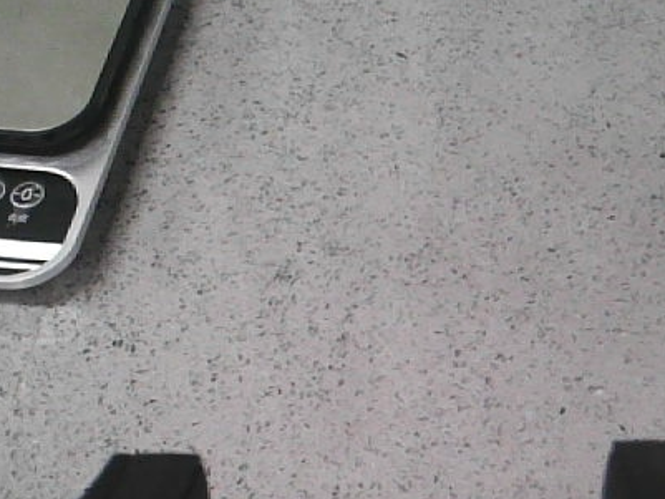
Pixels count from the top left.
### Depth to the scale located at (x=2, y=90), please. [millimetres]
325 mm

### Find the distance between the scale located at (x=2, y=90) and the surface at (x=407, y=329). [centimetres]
17.9 cm

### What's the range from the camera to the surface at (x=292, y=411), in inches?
11.0 in

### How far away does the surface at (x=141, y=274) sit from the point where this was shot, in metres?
0.315 m

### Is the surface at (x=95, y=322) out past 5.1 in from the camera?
yes

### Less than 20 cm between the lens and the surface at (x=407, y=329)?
no

